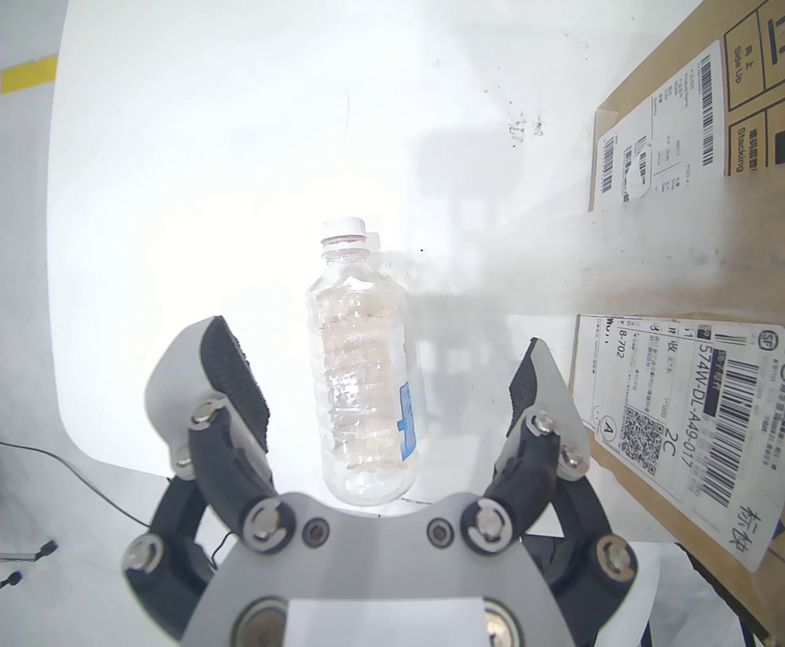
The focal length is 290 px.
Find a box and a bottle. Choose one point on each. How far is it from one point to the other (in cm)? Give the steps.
Box: pixel (685, 127), depth ≈ 11.1 cm
Bottle: pixel (356, 306), depth ≈ 17.2 cm
Gap in the image plane ≈ 16.3 cm
Depth gap = 17.2 − 11.1 = 6.1 cm
Total distance = √(gap in the image plane² + depth gap²) = √(16.3² + 6.1²) = 17.4 cm
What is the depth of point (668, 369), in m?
0.127
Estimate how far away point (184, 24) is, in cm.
21.1
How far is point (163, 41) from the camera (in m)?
0.215
